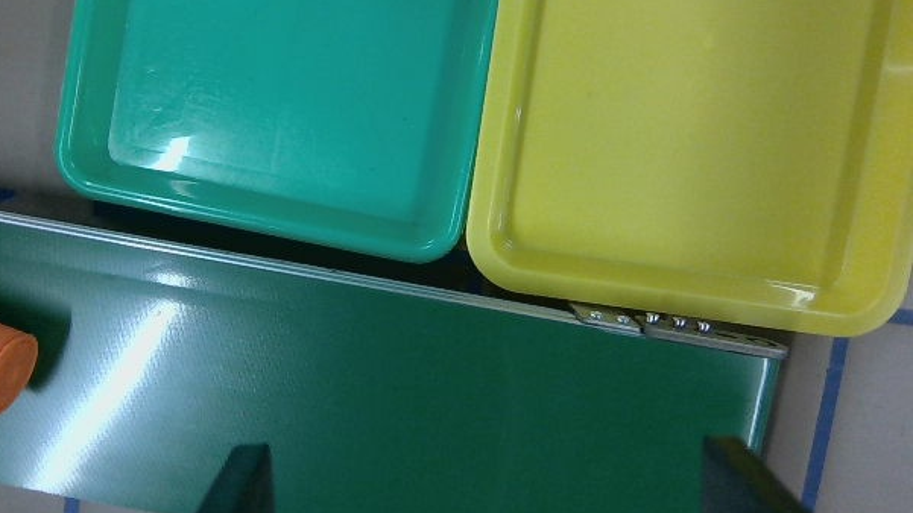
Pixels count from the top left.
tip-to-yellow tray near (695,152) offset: right 151 mm, up 57 mm, forward 287 mm
